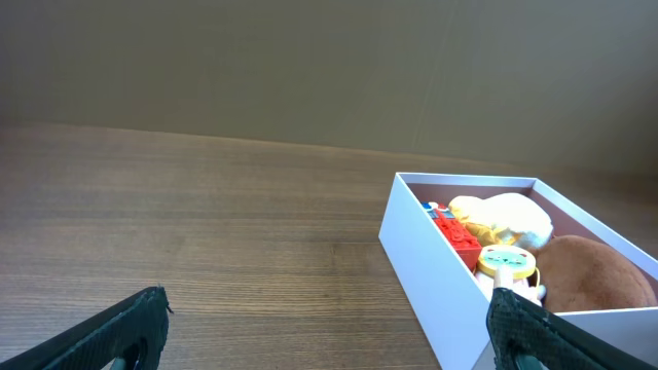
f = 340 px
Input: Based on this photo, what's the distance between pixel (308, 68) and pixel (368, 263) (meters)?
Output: 0.344 m
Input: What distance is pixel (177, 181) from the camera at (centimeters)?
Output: 45.4 cm
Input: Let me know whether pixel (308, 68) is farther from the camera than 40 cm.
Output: yes
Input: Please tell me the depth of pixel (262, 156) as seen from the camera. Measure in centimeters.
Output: 55.5 cm
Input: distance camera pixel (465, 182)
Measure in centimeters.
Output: 38.8 cm
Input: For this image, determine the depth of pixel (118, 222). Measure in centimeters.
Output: 36.8 cm
